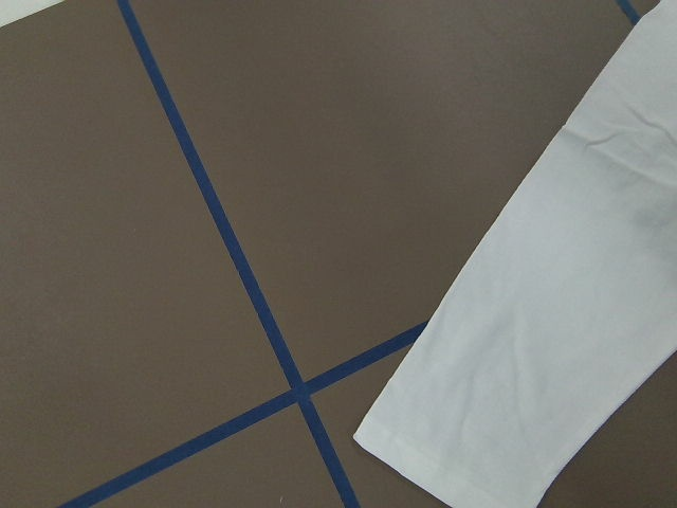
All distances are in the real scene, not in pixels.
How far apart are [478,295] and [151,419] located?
0.843 ft

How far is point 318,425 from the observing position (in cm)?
35.3

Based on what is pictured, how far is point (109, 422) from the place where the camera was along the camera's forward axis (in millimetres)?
354

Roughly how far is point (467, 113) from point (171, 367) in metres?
0.31

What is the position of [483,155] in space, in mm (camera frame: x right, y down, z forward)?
(118, -83, 401)

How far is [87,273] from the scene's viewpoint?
14.93 inches

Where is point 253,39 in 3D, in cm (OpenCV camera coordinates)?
(-7.4, -18.8, 42.7)

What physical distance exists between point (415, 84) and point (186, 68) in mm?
195

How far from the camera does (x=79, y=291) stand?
376mm

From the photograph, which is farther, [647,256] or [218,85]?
[218,85]

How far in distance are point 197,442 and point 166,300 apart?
0.351ft

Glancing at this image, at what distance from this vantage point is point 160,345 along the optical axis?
366 mm

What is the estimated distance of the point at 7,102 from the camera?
414 millimetres

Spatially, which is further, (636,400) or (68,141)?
(68,141)

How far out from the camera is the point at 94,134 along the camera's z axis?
1.333 ft

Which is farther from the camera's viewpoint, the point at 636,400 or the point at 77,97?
the point at 77,97

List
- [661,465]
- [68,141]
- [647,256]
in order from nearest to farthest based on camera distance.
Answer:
1. [661,465]
2. [647,256]
3. [68,141]

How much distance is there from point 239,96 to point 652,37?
361 mm

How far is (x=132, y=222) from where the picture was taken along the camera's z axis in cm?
38.9

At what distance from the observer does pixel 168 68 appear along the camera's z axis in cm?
42.0

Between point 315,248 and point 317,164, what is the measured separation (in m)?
0.07

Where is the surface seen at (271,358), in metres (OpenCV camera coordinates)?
(-0.050, 0.075, 0.364)

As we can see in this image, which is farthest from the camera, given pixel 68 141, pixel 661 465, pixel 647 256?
pixel 68 141
